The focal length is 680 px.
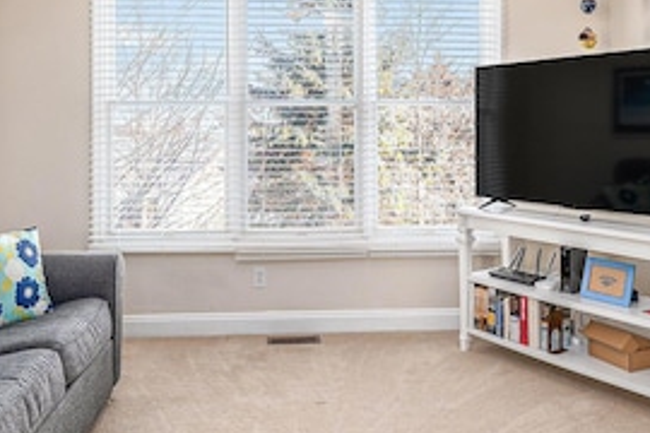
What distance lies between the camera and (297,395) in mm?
3234

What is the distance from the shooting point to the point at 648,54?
2.93 meters

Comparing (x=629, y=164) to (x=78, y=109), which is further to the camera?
(x=78, y=109)

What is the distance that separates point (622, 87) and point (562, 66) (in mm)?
343

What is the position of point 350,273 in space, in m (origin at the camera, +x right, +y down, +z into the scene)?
(0.15, 0.31, 4.06)

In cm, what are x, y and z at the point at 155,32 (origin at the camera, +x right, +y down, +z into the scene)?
(-97, -107, 381)

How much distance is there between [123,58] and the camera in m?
3.83

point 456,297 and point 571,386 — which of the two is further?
point 456,297

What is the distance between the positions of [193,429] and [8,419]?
1.01 meters

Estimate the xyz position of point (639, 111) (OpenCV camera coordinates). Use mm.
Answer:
(1402, -478, 3007)

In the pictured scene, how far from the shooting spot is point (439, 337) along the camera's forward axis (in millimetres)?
4011

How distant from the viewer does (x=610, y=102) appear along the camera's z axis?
3.11 meters

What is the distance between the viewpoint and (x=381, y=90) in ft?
13.0

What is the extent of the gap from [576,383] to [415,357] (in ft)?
2.59

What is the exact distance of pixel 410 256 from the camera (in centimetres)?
407

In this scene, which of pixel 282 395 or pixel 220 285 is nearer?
pixel 282 395

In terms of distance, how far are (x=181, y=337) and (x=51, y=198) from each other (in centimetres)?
108

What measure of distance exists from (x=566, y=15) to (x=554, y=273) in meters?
1.53

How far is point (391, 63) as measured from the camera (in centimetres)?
393

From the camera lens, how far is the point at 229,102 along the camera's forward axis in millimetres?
3852

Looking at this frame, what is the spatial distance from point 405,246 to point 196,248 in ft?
3.95
